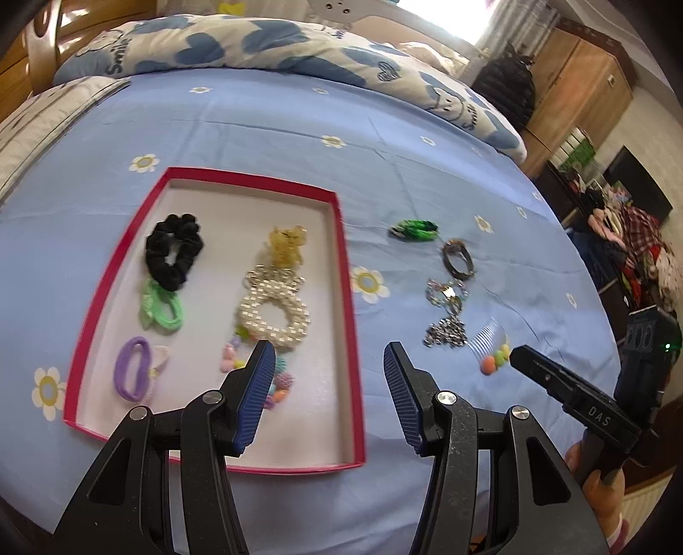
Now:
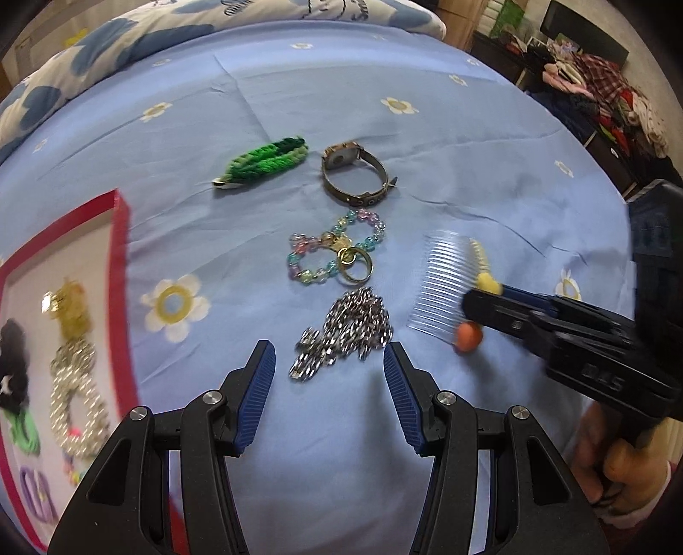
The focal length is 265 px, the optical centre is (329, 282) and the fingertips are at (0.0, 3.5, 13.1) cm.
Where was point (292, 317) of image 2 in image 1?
[426, 315]
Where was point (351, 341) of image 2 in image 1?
[449, 337]
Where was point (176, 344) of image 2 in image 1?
[369, 304]
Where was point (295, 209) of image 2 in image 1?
[430, 265]
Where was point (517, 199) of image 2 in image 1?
[533, 307]
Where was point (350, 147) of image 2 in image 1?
[458, 244]
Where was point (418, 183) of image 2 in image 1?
[485, 278]
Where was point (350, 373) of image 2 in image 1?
[447, 351]
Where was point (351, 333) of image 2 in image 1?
[449, 334]
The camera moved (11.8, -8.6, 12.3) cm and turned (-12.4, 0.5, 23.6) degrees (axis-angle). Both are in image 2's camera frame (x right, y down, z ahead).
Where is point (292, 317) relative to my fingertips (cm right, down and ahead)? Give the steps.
Match in image 1: (426, 315)
Lens distortion: too large to triangulate
Depth by eye ~ 14.9 cm
Right of the camera = (x - centre x) * depth / focal length = (292 - 329) * 14.9 / 265 = -2.1 cm
Down from the camera = (y - centre y) * depth / focal length = (317 - 282) * 14.9 / 265 = 2.0 cm
Offset = (right, down, depth) - fingertips = (-2.1, 2.0, 14.9) - (0.0, 3.5, 13.1) = (-2.1, -1.5, 1.8) cm
Between the fingers? no
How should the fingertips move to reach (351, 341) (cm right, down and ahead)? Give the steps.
Match in image 1: (449, 337)
Lens distortion: small
Corrected for the turn = (449, 337) rotated by (12.4, -0.5, -23.6) degrees = (446, 229)
Disparity in y = 229 - 341 = -112 px
Pixels from centre = 229 - 282 = -53 px
Depth = (focal length * move down - pixels from centre * move ahead) / disparity = (265 * (-8.6) - (-53) * 12.3) / (-112) = (-2279 - (-651.9)) / (-112) = -1627.1 / (-112) = 14.5 cm
Right of the camera = (x - centre x) * depth / focal length = (351 - 329) * 14.5 / 265 = 1.2 cm
Down from the camera = (y - centre y) * depth / focal length = (341 - 282) * 14.5 / 265 = 3.2 cm
Offset = (right, down, depth) - fingertips = (1.2, 3.2, 14.5) - (0.0, 3.5, 13.1) = (1.2, -0.3, 1.4) cm
Between the fingers? no
